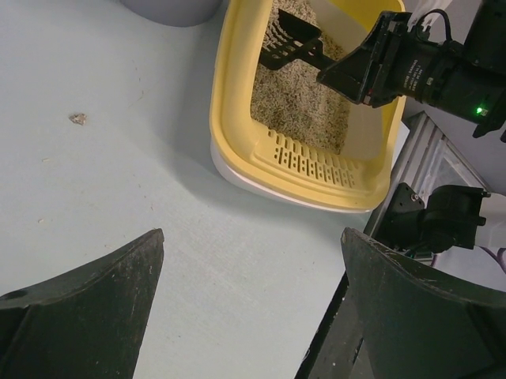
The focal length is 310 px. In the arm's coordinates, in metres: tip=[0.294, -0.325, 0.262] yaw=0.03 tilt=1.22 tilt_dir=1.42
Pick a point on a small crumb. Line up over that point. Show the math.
Small crumb: pixel (77, 118)
Going straight down, the gripper lands at: (162, 263)
Offset right in the image ≈ -0.110 m
Offset up in the image ≈ 0.162 m
Image right, in the arm's axes = (cos(yaw), sin(yaw)) = (cos(0.03), sin(0.03)) = (1.000, 0.030)
Image up, in the arm's axes = (-sin(yaw), cos(yaw)) = (-0.030, 1.000)
Move = offset right × image right + offset up × image up = -0.110 × (1.000, 0.030) + 0.162 × (-0.030, 1.000) = (-0.115, 0.159) m
Target = tip + move = (0.294, -0.325) + (-0.115, 0.159) = (0.179, -0.166) m
Length of the move = √((-0.115)² + 0.159²) = 0.196 m
Lined up before the move (within 0.02 m)? 0.196 ≥ 0.02, so no
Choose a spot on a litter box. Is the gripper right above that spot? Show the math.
Litter box: pixel (257, 158)
Going straight down, the gripper lands at: (162, 263)
Offset right in the image ≈ 0.080 m
Offset up in the image ≈ 0.112 m
Image right, in the arm's axes = (cos(yaw), sin(yaw)) = (cos(0.03), sin(0.03)) = (1.000, 0.030)
Image up, in the arm's axes = (-sin(yaw), cos(yaw)) = (-0.030, 1.000)
Move = offset right × image right + offset up × image up = 0.080 × (1.000, 0.030) + 0.112 × (-0.030, 1.000) = (0.077, 0.114) m
Target = tip + move = (0.294, -0.325) + (0.077, 0.114) = (0.371, -0.211) m
Length of the move = √(0.077² + 0.114²) = 0.138 m
Lined up (within 0.02 m)? 0.138 ≥ 0.02, so no
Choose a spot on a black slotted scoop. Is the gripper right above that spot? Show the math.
Black slotted scoop: pixel (294, 39)
Going straight down, the gripper lands at: (162, 263)
Offset right in the image ≈ 0.144 m
Offset up in the image ≈ 0.310 m
Image right, in the arm's axes = (cos(yaw), sin(yaw)) = (cos(0.03), sin(0.03)) = (1.000, 0.030)
Image up, in the arm's axes = (-sin(yaw), cos(yaw)) = (-0.030, 1.000)
Move = offset right × image right + offset up × image up = 0.144 × (1.000, 0.030) + 0.310 × (-0.030, 1.000) = (0.135, 0.314) m
Target = tip + move = (0.294, -0.325) + (0.135, 0.314) = (0.429, -0.011) m
Length of the move = √(0.135² + 0.314²) = 0.342 m
Lined up (within 0.02 m)? 0.342 ≥ 0.02, so no
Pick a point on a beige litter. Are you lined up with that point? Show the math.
Beige litter: pixel (297, 106)
Going straight down, the gripper lands at: (162, 263)
Offset right in the image ≈ 0.185 m
Offset up in the image ≈ 0.245 m
Image right, in the arm's axes = (cos(yaw), sin(yaw)) = (cos(0.03), sin(0.03)) = (1.000, 0.030)
Image up, in the arm's axes = (-sin(yaw), cos(yaw)) = (-0.030, 1.000)
Move = offset right × image right + offset up × image up = 0.185 × (1.000, 0.030) + 0.245 × (-0.030, 1.000) = (0.178, 0.251) m
Target = tip + move = (0.294, -0.325) + (0.178, 0.251) = (0.472, -0.074) m
Length of the move = √(0.178² + 0.251²) = 0.308 m
Lined up (within 0.02 m)? 0.308 ≥ 0.02, so no
